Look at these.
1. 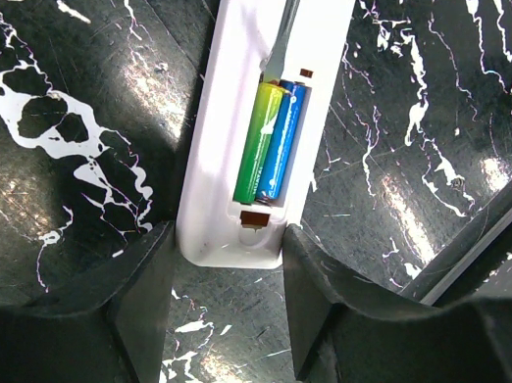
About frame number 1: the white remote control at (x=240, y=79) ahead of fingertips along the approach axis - 0.027 m
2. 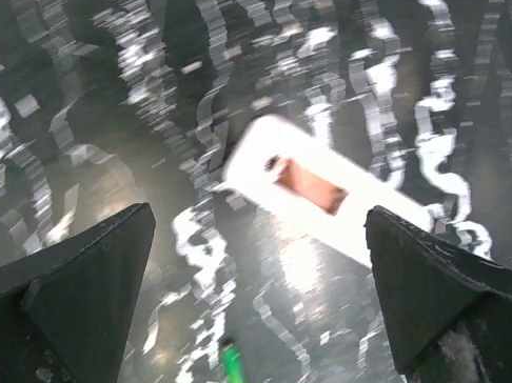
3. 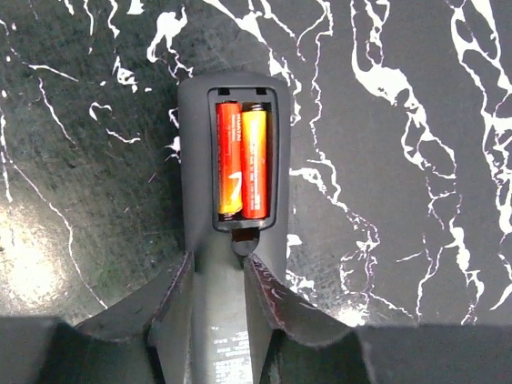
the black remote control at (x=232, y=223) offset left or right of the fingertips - 0.006 m right
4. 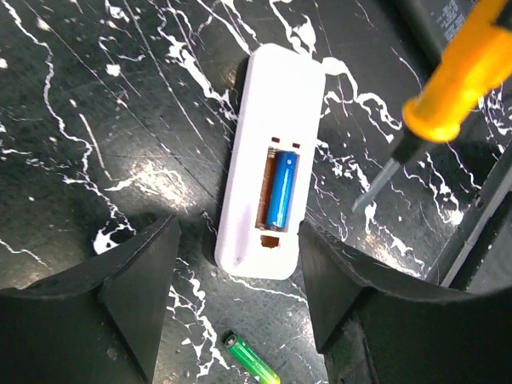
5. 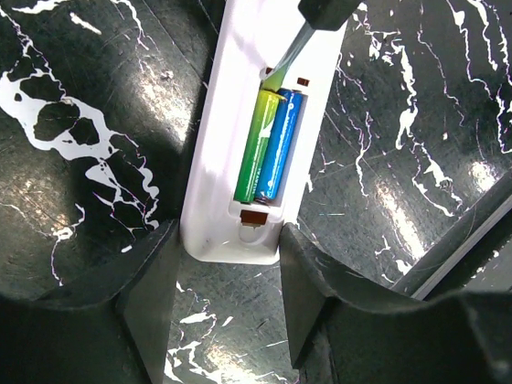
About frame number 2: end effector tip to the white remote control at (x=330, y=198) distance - 0.113 m
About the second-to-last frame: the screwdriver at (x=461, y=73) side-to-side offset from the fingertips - 0.065 m right
